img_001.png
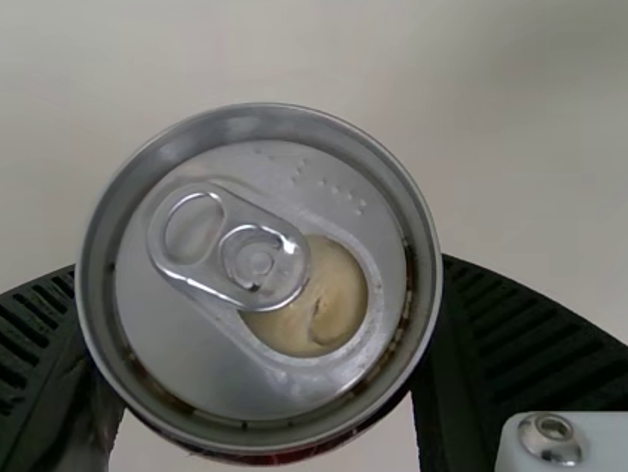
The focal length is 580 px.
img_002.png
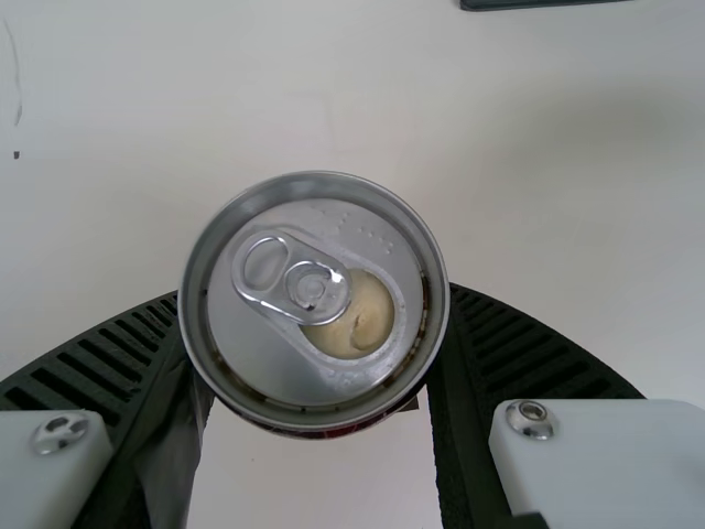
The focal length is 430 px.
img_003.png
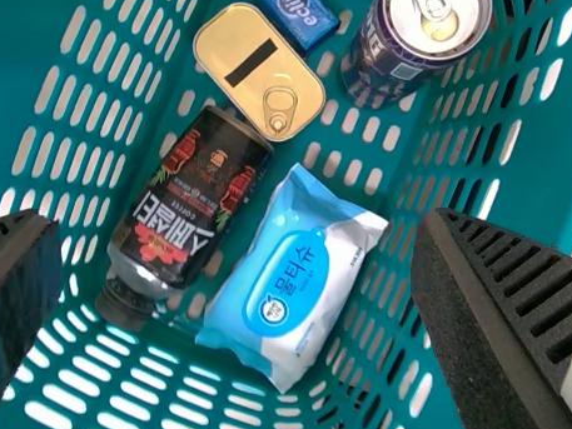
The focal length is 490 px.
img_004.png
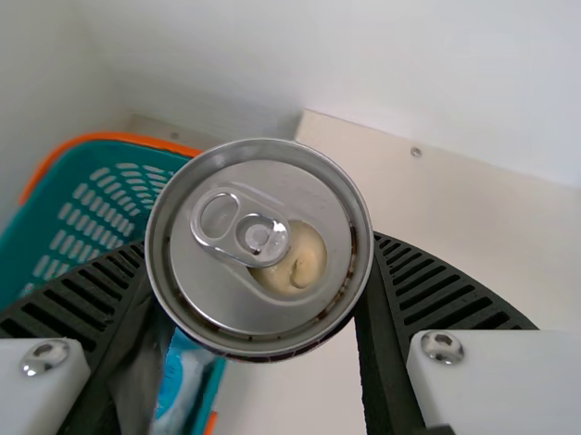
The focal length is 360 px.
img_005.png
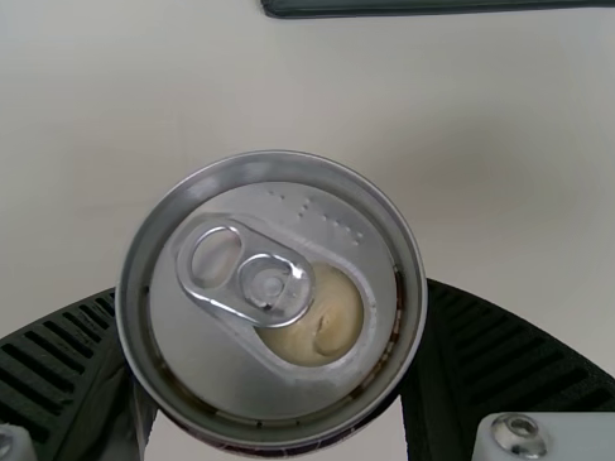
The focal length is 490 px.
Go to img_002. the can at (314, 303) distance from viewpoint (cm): 9.8
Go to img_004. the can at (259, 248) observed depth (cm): 9.8
